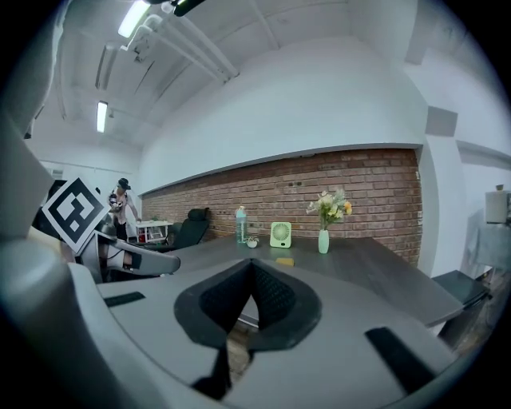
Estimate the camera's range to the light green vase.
approx. 575 millimetres
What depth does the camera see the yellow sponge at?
approx. 490 millimetres
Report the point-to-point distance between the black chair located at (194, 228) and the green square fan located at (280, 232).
approx. 959 millimetres
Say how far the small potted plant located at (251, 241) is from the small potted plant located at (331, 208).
approx. 495 millimetres
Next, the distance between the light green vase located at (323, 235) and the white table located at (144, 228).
approx. 2180 millimetres
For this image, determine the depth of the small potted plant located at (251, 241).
approx. 739 millimetres
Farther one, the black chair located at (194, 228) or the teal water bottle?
the black chair
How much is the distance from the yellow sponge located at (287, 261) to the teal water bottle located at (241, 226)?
approx. 443 millimetres
